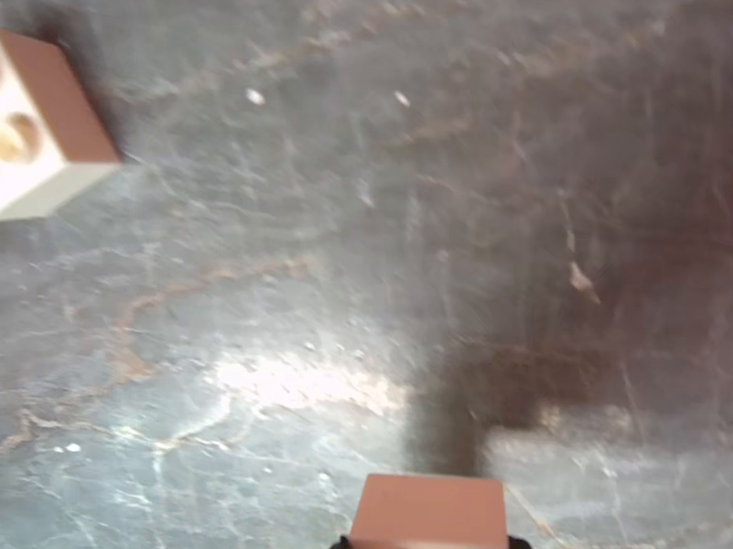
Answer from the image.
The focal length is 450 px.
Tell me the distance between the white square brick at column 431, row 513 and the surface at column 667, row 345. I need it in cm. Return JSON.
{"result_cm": 7.5}
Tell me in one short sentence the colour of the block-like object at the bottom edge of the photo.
The block-like object is reddish-brown.
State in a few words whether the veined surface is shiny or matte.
Shiny, with bright reflections
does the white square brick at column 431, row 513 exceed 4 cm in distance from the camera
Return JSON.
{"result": true}
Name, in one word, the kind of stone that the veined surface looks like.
Marble
